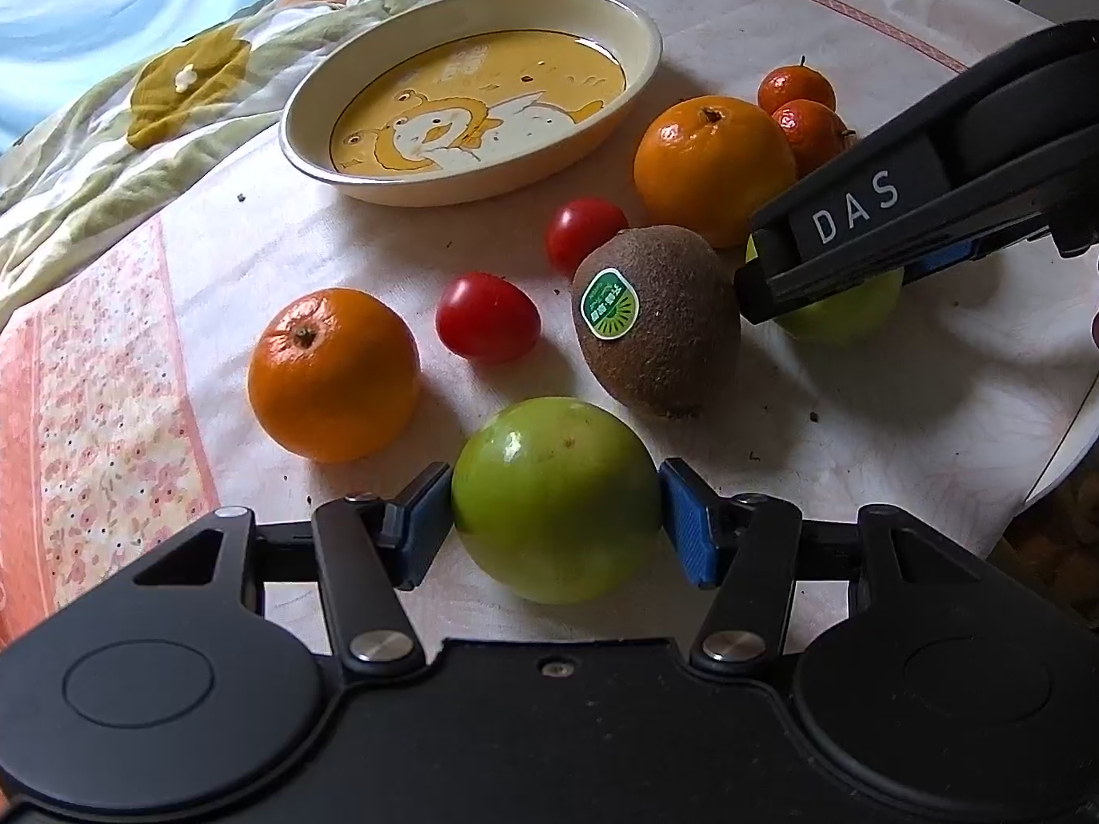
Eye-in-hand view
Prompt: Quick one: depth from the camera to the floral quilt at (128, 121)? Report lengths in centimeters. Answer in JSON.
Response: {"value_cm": 76.2}

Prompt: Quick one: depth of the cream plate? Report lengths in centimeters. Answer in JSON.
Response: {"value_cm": 30.7}

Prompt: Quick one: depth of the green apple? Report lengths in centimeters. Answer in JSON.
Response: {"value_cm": 12.0}

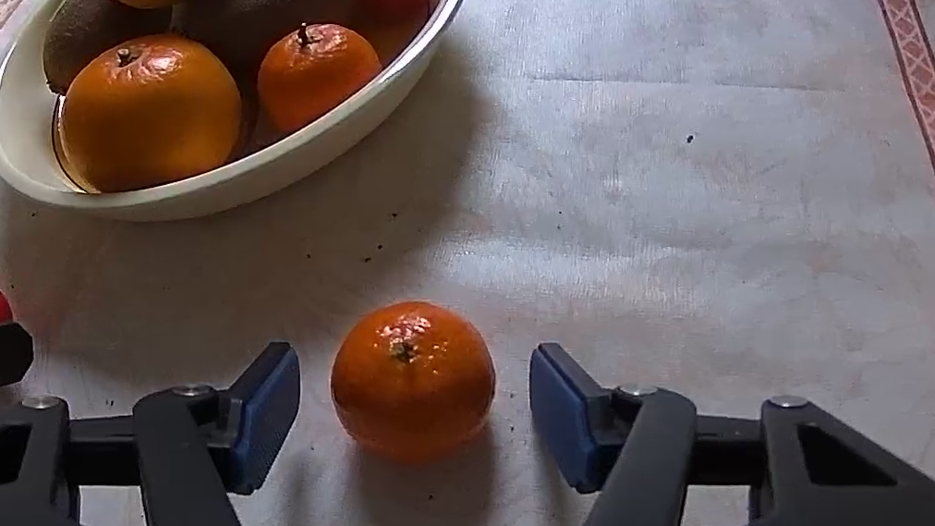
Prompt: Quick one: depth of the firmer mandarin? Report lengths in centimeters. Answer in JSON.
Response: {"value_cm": 12.6}

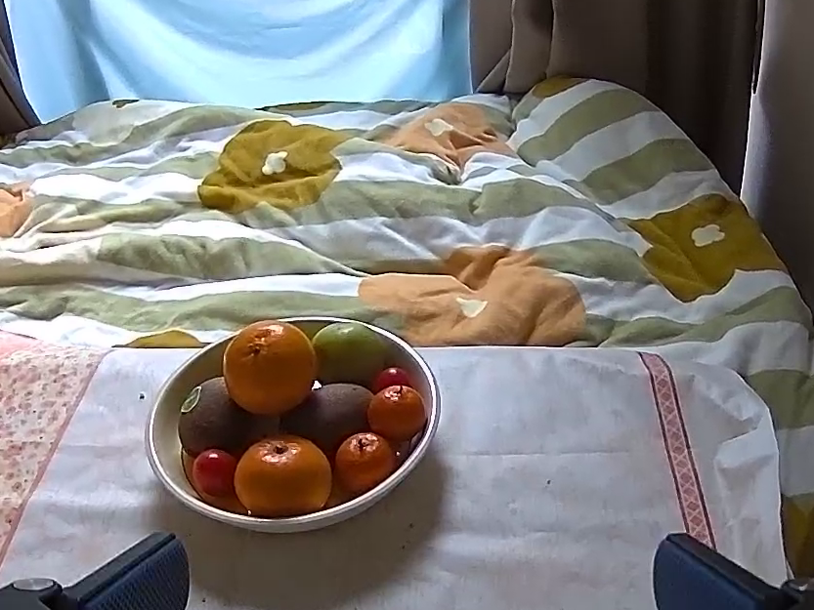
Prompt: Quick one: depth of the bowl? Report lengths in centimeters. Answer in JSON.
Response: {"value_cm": 45.5}

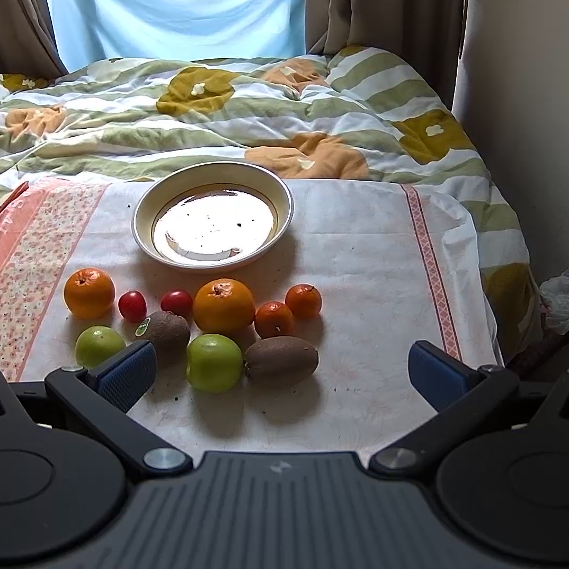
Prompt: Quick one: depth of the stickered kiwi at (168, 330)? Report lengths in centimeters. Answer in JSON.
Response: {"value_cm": 35.3}

